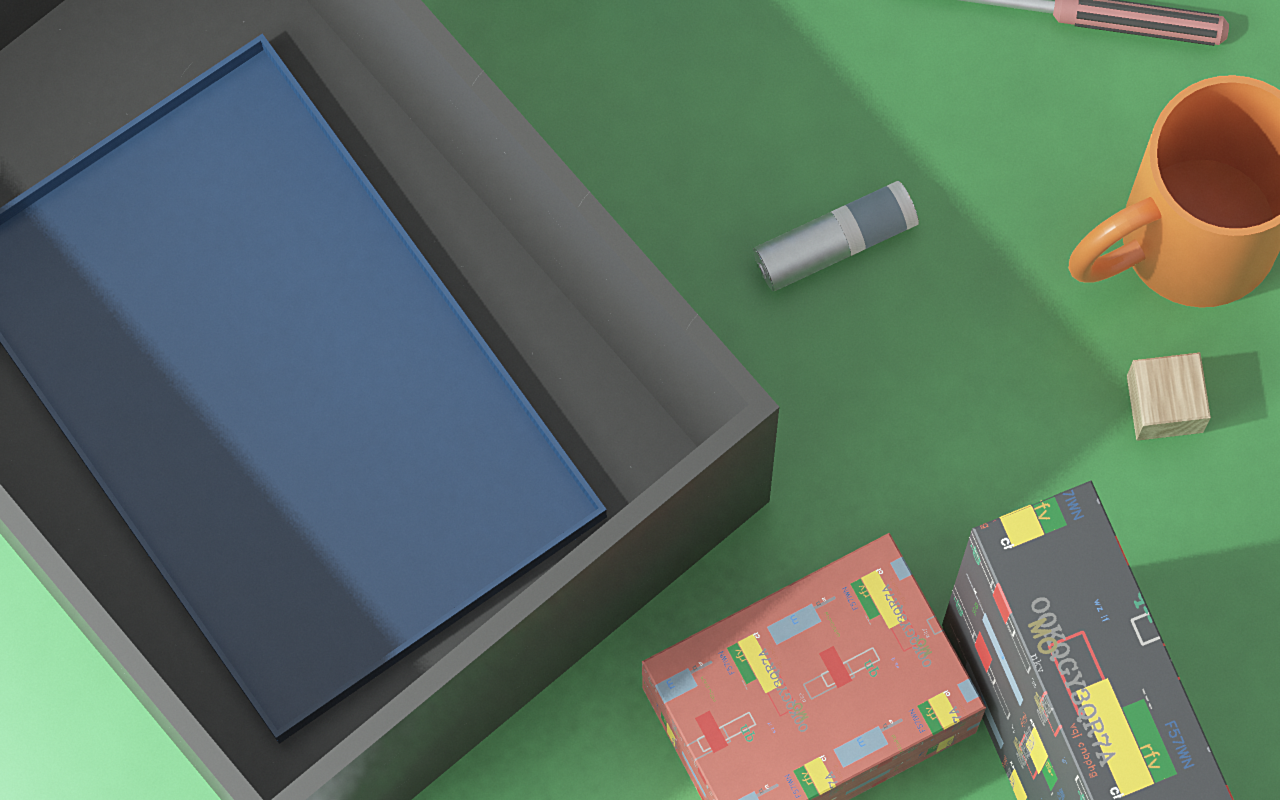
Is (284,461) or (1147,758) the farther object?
(284,461)

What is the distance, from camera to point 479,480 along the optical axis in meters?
1.90

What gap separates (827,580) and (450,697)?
0.18 metres

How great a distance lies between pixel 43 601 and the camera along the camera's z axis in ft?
6.20

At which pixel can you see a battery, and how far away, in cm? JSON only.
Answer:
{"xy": [835, 236], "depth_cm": 190.6}

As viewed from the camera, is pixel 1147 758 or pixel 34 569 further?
pixel 34 569

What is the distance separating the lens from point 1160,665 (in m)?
1.68

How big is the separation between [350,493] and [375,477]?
0.01 meters

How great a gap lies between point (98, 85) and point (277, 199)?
0.10 meters

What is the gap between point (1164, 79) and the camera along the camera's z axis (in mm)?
1943

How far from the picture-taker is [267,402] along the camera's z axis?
190.5cm

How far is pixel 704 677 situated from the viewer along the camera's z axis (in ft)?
5.96

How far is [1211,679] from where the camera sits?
187.9 centimetres

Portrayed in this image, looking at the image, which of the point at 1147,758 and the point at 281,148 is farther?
the point at 281,148

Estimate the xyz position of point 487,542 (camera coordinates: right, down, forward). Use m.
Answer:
(-0.065, 0.061, 1.889)

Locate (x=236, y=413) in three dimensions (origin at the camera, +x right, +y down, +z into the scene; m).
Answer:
(-0.173, 0.006, 1.904)

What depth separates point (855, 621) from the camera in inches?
71.70

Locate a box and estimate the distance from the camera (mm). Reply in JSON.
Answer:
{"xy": [816, 686], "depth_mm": 1815}

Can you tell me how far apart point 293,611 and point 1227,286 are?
420 mm
